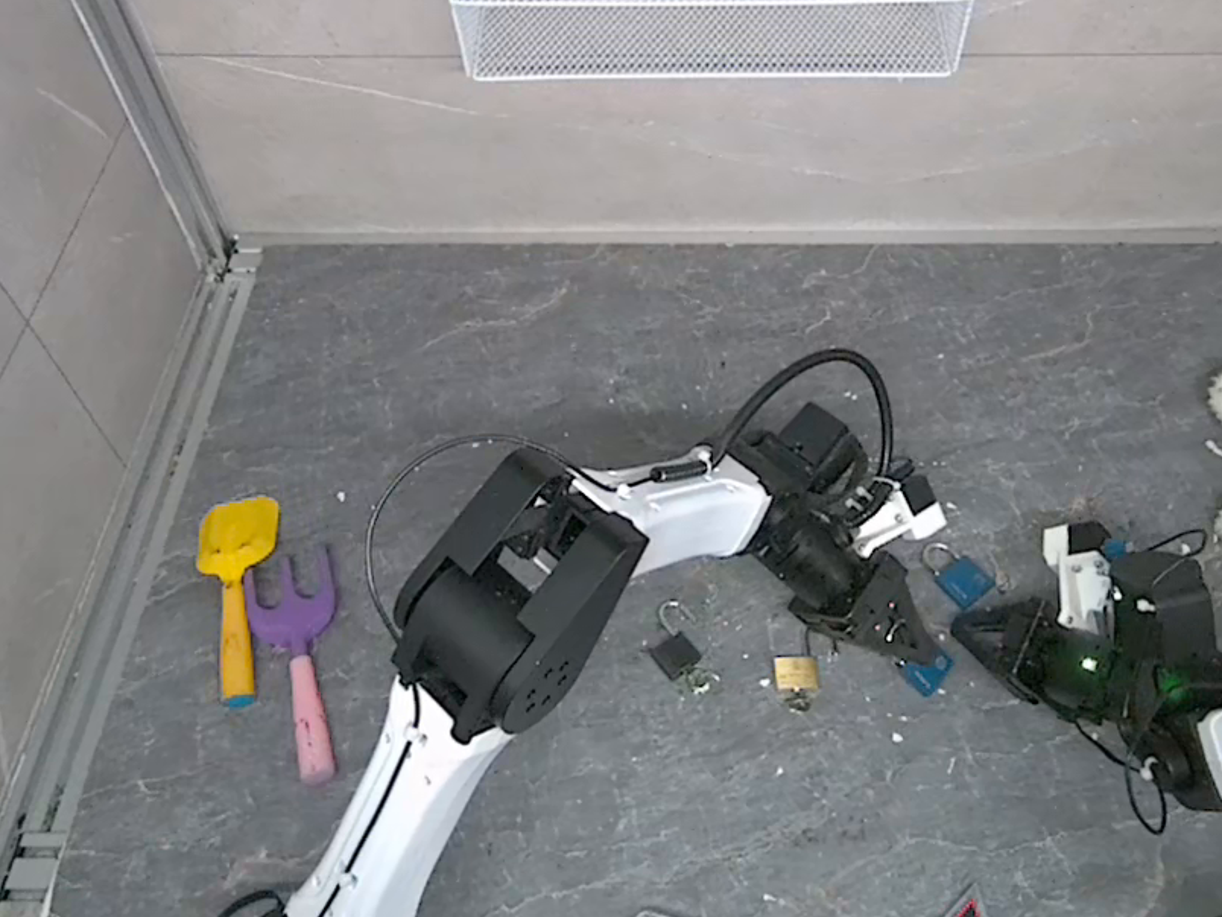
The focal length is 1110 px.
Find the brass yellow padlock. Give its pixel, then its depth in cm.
(794, 672), 91.1 cm
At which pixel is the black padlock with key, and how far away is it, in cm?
(678, 657), 91.7 cm
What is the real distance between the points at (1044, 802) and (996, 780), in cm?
3.8
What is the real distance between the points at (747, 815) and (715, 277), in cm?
56.0
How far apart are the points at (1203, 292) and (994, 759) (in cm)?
58.3
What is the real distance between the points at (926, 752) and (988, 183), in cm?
61.7
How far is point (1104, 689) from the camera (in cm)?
80.2
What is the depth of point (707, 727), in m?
0.888
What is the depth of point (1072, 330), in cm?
115.6
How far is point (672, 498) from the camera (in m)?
0.672
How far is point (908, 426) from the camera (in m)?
1.079
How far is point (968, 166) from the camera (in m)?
1.200
